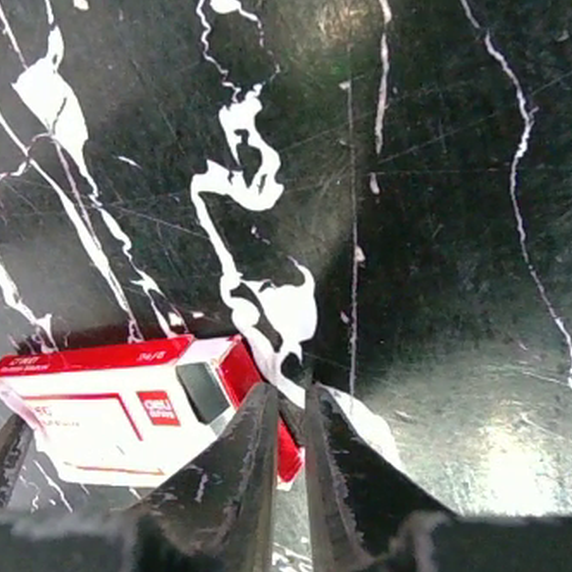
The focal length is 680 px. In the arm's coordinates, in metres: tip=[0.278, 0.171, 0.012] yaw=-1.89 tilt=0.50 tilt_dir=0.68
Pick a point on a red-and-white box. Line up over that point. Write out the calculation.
Red-and-white box: at (119, 414)
Spot straight below the gripper: (294, 403)
Gap right in the image ≈ -0.042 m
Gap up in the image ≈ -0.012 m
Image right, in the arm's axes = (cos(yaw), sin(yaw)) = (cos(-1.89), sin(-1.89)) = (-0.314, -0.949)
Image up, in the arm's axes = (-sin(yaw), cos(yaw)) = (0.949, -0.314)
Move = gap right × image right + gap up × image up = -0.042 × (-0.314, -0.949) + (-0.012) × (0.949, -0.314) = (0.002, 0.044) m
Goal = tip + move = (0.278, 0.171) + (0.002, 0.044) = (0.280, 0.215) m
Length of the move = √(0.002² + 0.044²) = 0.044 m
Already lined up (within 0.02 m)? 0.044 ≥ 0.02, so no
